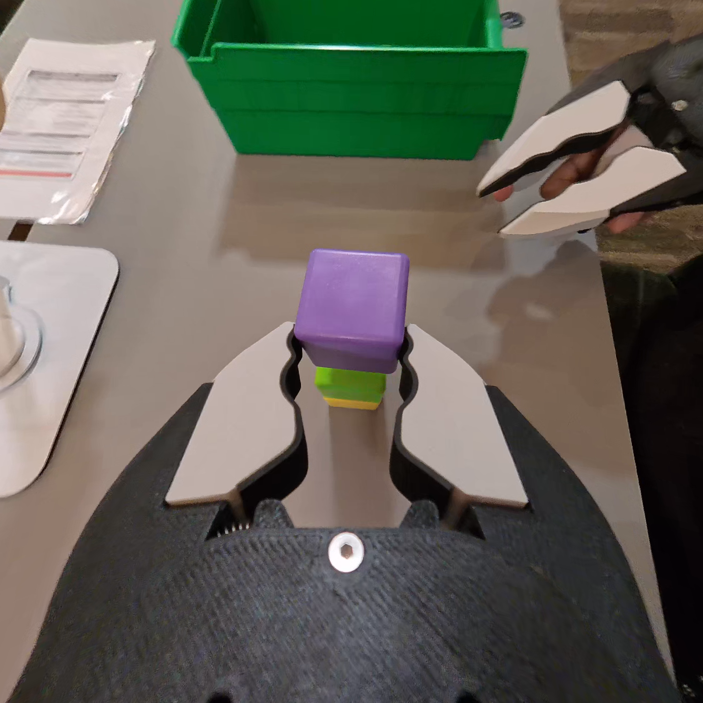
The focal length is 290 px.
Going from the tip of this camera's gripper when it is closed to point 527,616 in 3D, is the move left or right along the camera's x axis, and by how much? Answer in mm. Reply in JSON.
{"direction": "right", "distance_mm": 27}

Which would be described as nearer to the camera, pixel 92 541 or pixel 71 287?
pixel 92 541

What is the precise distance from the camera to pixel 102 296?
282mm

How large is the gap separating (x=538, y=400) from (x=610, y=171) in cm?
16.4

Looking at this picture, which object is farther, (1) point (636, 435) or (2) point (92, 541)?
(1) point (636, 435)

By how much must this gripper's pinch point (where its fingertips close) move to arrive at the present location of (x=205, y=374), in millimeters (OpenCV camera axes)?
(-128, 30, 117)

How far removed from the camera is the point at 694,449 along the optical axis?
235 mm

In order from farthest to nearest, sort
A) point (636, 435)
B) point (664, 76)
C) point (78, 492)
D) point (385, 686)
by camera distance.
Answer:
1. point (636, 435)
2. point (78, 492)
3. point (664, 76)
4. point (385, 686)

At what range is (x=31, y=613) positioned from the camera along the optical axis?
21.2cm

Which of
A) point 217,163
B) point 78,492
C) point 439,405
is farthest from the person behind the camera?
point 217,163

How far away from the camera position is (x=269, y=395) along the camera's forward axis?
0.09 m

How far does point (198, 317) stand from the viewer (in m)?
0.28

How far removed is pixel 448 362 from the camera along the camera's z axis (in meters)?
0.10

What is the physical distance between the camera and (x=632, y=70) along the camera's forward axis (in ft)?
0.57

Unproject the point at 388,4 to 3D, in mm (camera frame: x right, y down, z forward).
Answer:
(42, -400, 340)

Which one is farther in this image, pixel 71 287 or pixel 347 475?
pixel 71 287

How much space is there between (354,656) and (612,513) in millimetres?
277

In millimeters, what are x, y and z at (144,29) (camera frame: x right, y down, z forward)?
(-283, -440, 403)

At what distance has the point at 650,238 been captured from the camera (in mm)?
1102

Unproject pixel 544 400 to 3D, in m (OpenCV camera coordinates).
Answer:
(0.161, 0.041, 0.246)

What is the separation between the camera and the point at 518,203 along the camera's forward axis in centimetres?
30.5

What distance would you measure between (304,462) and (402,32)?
0.51 meters

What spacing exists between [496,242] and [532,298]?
66 millimetres

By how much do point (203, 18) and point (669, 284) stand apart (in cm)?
55.1

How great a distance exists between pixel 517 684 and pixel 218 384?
0.292ft

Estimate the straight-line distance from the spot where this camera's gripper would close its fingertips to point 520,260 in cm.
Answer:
23.1

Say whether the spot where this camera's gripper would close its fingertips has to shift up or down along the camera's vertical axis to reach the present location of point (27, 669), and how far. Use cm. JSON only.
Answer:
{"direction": "down", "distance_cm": 5.4}
